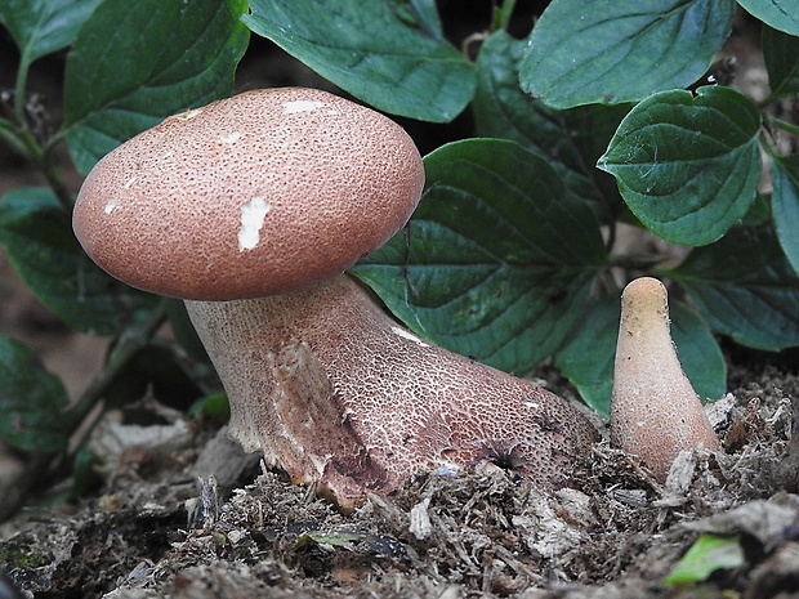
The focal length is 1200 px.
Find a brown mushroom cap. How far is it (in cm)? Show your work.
Location: (249, 196)
Opposite edges: (76, 229), (419, 162)
Size in the image = sqrt((419 - 76)^2 + (229 - 162)^2) = 349 px
Physical size: about 7.4 cm
Distance = focal length * physical size / size in the image = 1200 * 7.4 / 349 = 25.4 cm
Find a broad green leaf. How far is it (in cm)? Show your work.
Location: (490, 255)
Opposite edges: (462, 353), (521, 147)
Size in the image = sqrt((521 - 462)^2 + (353 - 147)^2) = 214 px
Physical size: about 5.6 cm
Distance = focal length * physical size / size in the image = 1200 * 5.6 / 214 = 31.4 cm
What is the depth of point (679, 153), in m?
0.284
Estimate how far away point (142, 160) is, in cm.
26.4
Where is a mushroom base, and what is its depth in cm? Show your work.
Location: (375, 394)
Opposite edges: (205, 344), (584, 452)
Size in the image = sqrt((584 - 205)^2 + (452 - 344)^2) = 394 px
Physical size: about 9.3 cm
Distance = focal length * physical size / size in the image = 1200 * 9.3 / 394 = 28.3 cm
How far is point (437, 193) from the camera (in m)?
0.302
